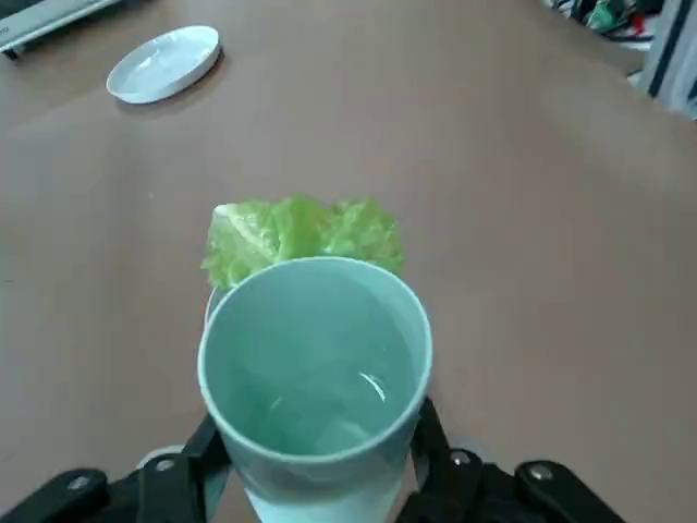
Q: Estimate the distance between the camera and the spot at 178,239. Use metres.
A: 0.424
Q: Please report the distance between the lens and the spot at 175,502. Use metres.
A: 0.087
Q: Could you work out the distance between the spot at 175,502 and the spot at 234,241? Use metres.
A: 0.246
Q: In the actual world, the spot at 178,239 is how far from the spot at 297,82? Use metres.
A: 0.259
